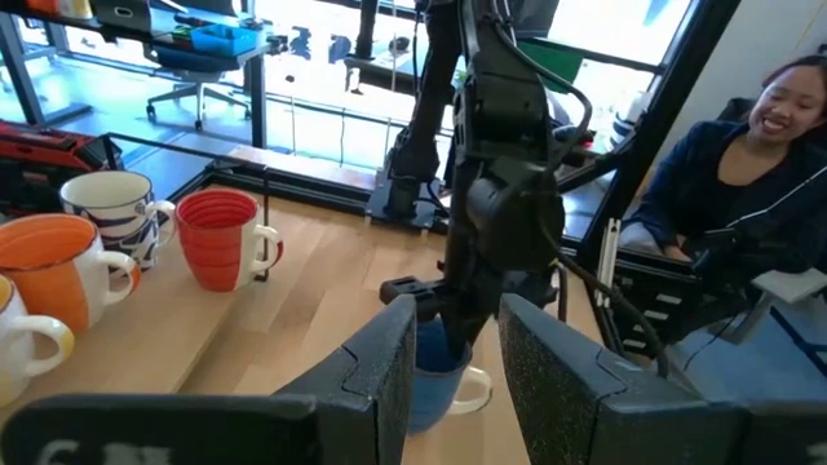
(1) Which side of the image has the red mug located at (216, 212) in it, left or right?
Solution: Left.
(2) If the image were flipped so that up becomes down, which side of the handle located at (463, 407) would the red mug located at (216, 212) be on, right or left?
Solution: Left.
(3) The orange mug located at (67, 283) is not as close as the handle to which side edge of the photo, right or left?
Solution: Right.
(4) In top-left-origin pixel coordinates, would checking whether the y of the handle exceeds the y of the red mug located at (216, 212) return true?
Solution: Yes.
